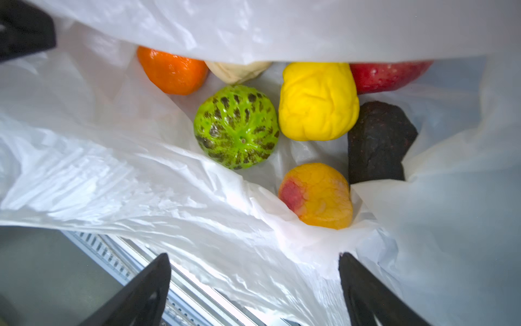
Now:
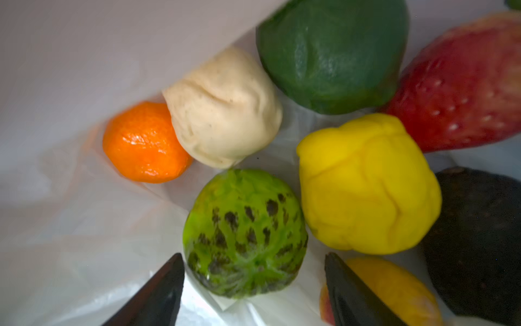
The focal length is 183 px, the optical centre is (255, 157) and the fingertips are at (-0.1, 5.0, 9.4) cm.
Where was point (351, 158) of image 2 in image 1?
[315, 73]
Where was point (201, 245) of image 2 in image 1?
[205, 119]
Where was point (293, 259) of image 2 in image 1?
[265, 137]
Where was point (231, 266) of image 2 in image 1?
[224, 133]
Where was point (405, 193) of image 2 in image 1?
[339, 98]
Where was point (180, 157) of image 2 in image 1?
[196, 72]
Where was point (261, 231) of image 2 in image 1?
[244, 111]
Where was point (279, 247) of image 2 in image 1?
[255, 126]
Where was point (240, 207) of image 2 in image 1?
[231, 95]
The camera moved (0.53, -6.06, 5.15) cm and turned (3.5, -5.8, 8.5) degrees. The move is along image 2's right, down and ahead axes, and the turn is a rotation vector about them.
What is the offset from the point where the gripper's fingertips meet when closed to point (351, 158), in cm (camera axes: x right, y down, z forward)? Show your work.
Match in image 1: (315, 73)
Lens distortion: small, but non-square pixels can throw off triangulation
Depth by eye ≈ 8.4 cm
Right of the camera = (x - centre x) * depth / focal length = (351 - 255) * 8.4 / 183 = 4.4 cm
Down from the camera = (y - centre y) * depth / focal length = (158 - 157) * 8.4 / 183 = 0.0 cm
Offset = (right, down, depth) - fingertips = (4.4, 0.0, 8.4) - (-0.1, 5.0, 9.4) = (4.5, -5.0, -1.0) cm
Would closing now pinch that exact spot? no
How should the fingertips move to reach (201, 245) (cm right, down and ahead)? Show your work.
Match in image 1: (205, 119)
Lens distortion: small, but non-square pixels can throw off triangulation
Depth by eye ≈ 9.5 cm
Right of the camera ≈ -2.8 cm
Down from the camera ≈ 4.3 cm
Offset = (right, down, depth) - fingertips = (-2.8, 4.3, 9.5) - (-0.1, 5.0, 9.4) = (-2.7, -0.7, 0.1) cm
Would closing now pinch that exact spot? maybe
